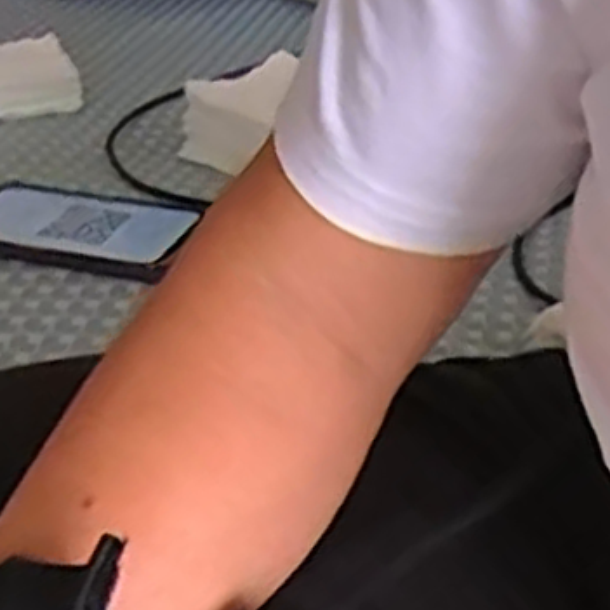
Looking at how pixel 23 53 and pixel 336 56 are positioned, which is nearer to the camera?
pixel 336 56

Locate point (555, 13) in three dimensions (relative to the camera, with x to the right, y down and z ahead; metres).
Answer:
(0.056, -0.065, 0.248)

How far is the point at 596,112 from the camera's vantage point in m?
0.249

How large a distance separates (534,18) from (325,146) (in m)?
0.069

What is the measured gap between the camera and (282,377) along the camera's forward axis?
1.011 feet

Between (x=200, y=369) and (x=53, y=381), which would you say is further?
(x=53, y=381)

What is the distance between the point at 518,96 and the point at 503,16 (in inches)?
0.84

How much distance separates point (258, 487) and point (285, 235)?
0.069 meters

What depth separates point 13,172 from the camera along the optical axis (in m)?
0.792

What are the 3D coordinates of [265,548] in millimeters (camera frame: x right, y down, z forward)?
(-11, 65, 304)

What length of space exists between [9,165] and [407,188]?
1.868 ft

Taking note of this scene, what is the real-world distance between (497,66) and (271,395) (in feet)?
0.350

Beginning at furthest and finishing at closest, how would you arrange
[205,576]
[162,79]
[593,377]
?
[162,79] → [205,576] → [593,377]

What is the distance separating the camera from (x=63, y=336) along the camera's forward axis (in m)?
0.604

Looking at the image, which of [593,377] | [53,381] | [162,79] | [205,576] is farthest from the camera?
[162,79]

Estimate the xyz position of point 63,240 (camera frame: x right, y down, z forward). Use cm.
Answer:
(-14.6, -3.9, 67.5)

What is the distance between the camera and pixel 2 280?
2.148 feet

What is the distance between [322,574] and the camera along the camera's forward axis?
32.0cm

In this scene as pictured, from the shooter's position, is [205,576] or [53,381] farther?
[53,381]

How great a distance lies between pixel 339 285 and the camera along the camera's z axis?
0.312 metres

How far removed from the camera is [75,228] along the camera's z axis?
2.242ft

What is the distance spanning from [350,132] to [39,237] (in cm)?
42.8

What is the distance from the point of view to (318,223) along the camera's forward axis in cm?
30.6
